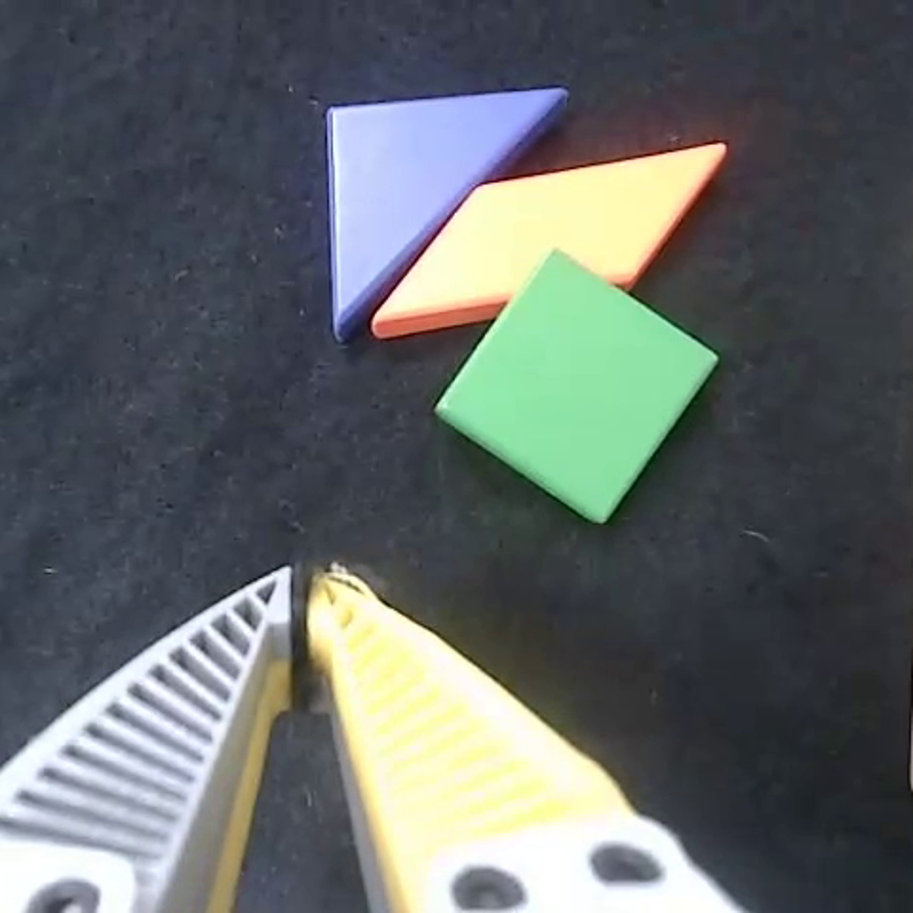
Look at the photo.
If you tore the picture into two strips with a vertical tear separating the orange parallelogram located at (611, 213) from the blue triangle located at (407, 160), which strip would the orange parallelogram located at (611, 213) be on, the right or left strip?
Right.

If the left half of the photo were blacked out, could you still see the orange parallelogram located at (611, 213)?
Yes.

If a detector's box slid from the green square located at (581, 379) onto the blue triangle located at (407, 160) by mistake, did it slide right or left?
Left.

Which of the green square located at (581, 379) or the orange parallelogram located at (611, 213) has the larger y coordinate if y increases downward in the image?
The green square.

